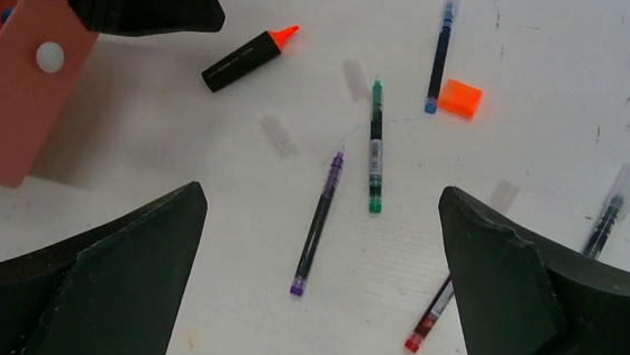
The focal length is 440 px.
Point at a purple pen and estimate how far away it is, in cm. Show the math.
Location: (319, 222)
Opposite edges: (295, 295), (341, 151)
Size in pixels = √((341 − 295)² + (295 − 151)²) = 151 px
True size ≈ 11.7 cm
Depth = focal length × true size / size in pixels = 440 × 11.7 / 151 = 34.1 cm
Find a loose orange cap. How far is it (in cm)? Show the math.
Location: (459, 98)
Opposite edges: (440, 92), (479, 106)
Size in pixels = √((479 − 440)² + (106 − 92)²) = 41 px
True size ≈ 3.4 cm
Depth = focal length × true size / size in pixels = 440 × 3.4 / 41 = 36.5 cm
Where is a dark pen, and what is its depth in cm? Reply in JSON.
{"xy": [609, 209], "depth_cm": 31.4}
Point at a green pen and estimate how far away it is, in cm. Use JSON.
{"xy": [376, 147], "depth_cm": 35.4}
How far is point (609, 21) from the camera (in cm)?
38.2
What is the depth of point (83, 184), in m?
0.387
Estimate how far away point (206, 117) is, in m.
0.398
